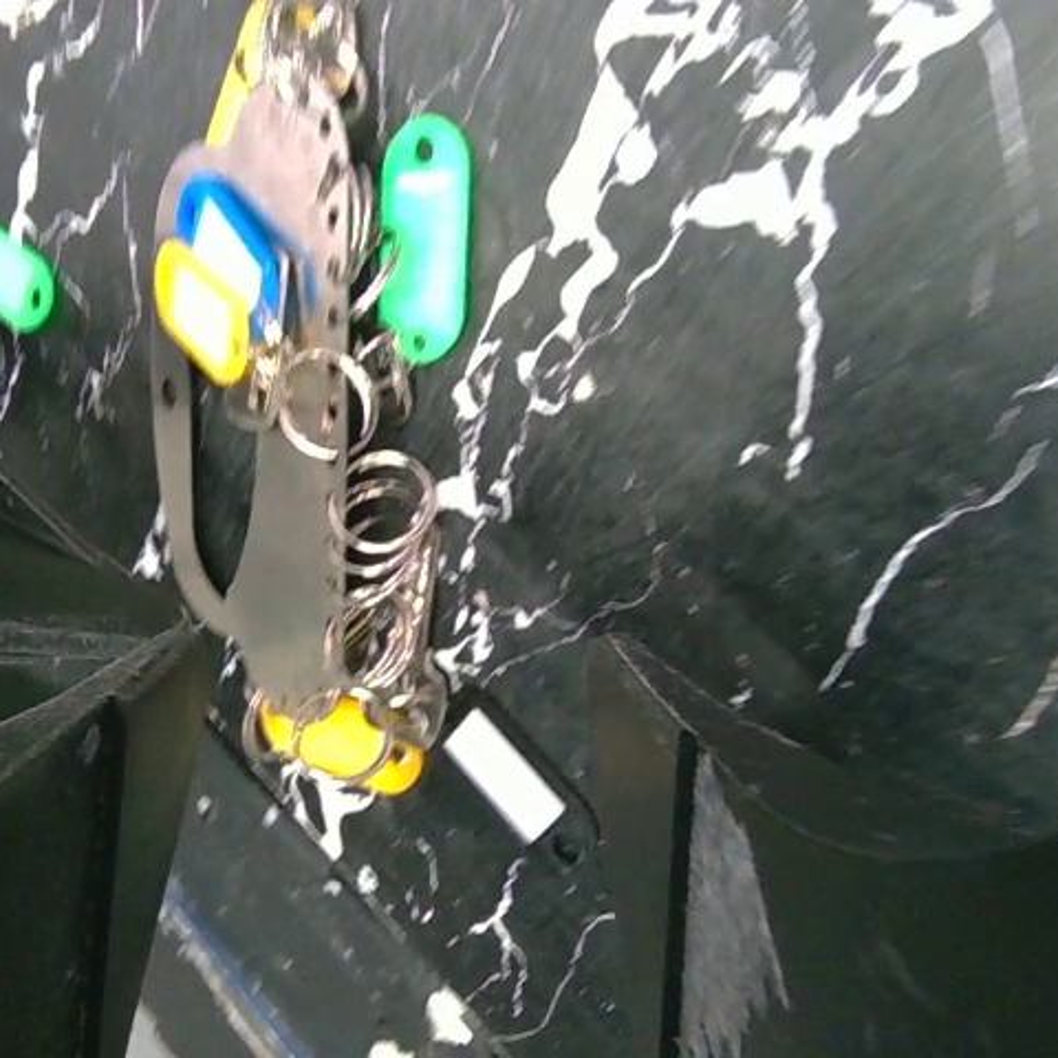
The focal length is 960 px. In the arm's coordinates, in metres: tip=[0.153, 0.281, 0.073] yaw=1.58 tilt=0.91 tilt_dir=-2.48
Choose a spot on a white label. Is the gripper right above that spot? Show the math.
White label: pixel (494, 765)
Where the gripper would land: (580, 577)
Error right in the image: about -0.020 m
Error up in the image: about -0.047 m
Image right, in the arm's axes = (cos(yaw), sin(yaw)) = (cos(1.58), sin(1.58)) = (-0.009, 1.000)
Image up, in the arm's axes = (-sin(yaw), cos(yaw)) = (-1.000, -0.009)
Move = error right * image right + error up * image up = -0.020 * (-0.009, 1.000) + (-0.047) * (-1.000, -0.009) = (0.047, -0.020) m
Goal = tip + move = (0.153, 0.281) + (0.047, -0.020) = (0.200, 0.261) m
Distance to move = sqrt(0.047^2 + (-0.020)^2) = 0.051 m
Lined up (within 0.02 m)? 0.051 >= 0.02, so no
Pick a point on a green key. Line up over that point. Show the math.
Green key: pixel (428, 153)
Where the gripper would land: (580, 577)
Error right in the image: about -0.036 m
Error up in the image: about 0.085 m
Image right, in the arm's axes = (cos(yaw), sin(yaw)) = (cos(1.58), sin(1.58)) = (-0.009, 1.000)
Image up, in the arm's axes = (-sin(yaw), cos(yaw)) = (-1.000, -0.009)
Move = error right * image right + error up * image up = -0.036 * (-0.009, 1.000) + 0.085 * (-1.000, -0.009) = (-0.085, -0.037) m
Goal = tip + move = (0.153, 0.281) + (-0.085, -0.037) = (0.068, 0.244) m
Distance to move = sqrt((-0.085)^2 + (-0.037)^2) = 0.093 m
Lined up before the move (within 0.02 m)? 0.093 >= 0.02, so no
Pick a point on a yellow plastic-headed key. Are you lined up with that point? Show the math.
Yellow plastic-headed key: pixel (201, 309)
Where the gripper would land: (580, 577)
Error right in the image: about -0.089 m
Error up in the image: about 0.055 m
Image right, in the arm's axes = (cos(yaw), sin(yaw)) = (cos(1.58), sin(1.58)) = (-0.009, 1.000)
Image up, in the arm's axes = (-sin(yaw), cos(yaw)) = (-1.000, -0.009)
Move = error right * image right + error up * image up = -0.089 * (-0.009, 1.000) + 0.055 * (-1.000, -0.009) = (-0.054, -0.089) m
Goal = tip + move = (0.153, 0.281) + (-0.054, -0.089) = (0.099, 0.192) m
Distance to move = sqrt((-0.054)^2 + (-0.089)^2) = 0.104 m
Lined up (within 0.02 m)? 0.104 >= 0.02, so no
